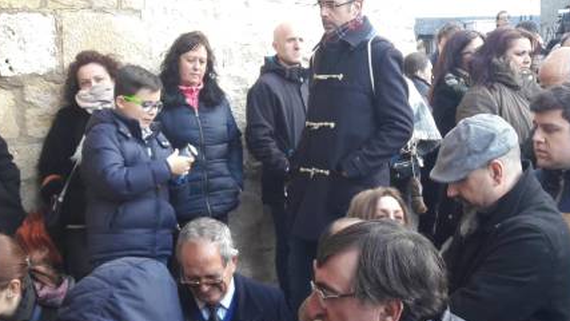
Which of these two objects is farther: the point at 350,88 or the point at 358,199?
the point at 350,88

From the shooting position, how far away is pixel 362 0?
502cm

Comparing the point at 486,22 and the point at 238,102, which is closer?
the point at 238,102

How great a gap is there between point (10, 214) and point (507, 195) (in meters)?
2.77

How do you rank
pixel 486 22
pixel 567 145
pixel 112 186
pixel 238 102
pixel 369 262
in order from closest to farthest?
1. pixel 369 262
2. pixel 567 145
3. pixel 112 186
4. pixel 238 102
5. pixel 486 22

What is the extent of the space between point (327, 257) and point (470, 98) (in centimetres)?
341

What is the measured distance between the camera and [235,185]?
5.45 metres

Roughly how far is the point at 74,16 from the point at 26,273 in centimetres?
205

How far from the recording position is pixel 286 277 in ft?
18.7

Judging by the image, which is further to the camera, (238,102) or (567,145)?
(238,102)

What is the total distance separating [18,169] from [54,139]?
0.23 meters

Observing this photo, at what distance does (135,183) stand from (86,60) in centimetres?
82

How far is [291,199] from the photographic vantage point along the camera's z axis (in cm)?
520

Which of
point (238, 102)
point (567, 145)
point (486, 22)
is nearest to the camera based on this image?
point (567, 145)

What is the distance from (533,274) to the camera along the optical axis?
119 inches

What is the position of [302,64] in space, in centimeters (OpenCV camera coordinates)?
(10, -54, 570)

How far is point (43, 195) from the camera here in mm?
5245

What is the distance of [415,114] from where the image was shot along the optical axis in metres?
5.58

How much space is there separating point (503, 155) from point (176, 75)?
2.48 m

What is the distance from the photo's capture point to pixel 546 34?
2568 cm

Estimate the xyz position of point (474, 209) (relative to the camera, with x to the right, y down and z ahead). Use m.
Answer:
(0.62, 0.16, 3.28)

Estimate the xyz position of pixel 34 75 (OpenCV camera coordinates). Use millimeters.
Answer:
(-1269, -428, 5196)

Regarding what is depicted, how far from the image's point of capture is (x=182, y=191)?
5.25 m
